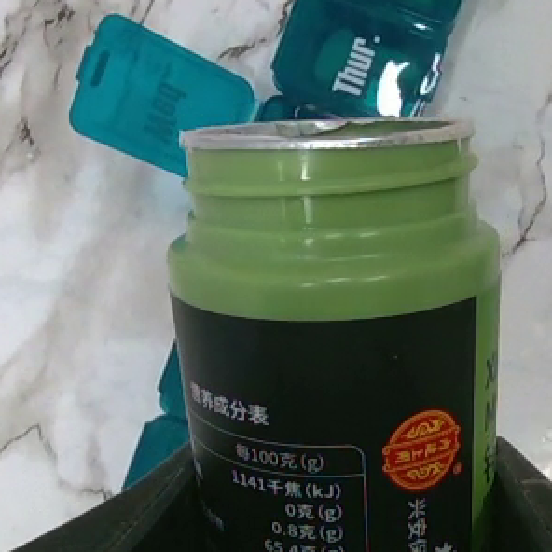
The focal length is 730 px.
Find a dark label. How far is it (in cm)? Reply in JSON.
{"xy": [331, 426], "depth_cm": 9.5}
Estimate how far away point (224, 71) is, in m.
0.177
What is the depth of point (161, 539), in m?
0.101
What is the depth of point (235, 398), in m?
0.097
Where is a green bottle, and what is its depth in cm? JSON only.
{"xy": [334, 263], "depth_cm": 9.0}
